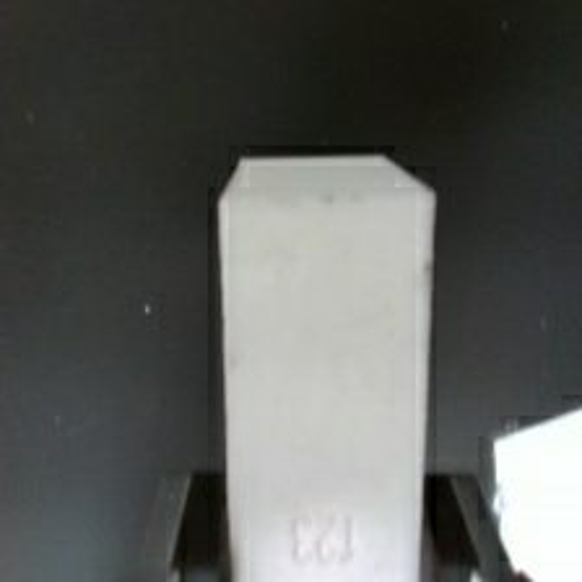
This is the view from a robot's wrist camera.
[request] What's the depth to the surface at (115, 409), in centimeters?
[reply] About 12.4 cm.
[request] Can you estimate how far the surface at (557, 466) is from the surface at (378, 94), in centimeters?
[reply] approx 8.8 cm
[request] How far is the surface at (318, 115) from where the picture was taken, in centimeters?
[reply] Approximately 11.3 cm.
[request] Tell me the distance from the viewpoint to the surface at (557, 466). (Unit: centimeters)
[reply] That's 13.1 cm.
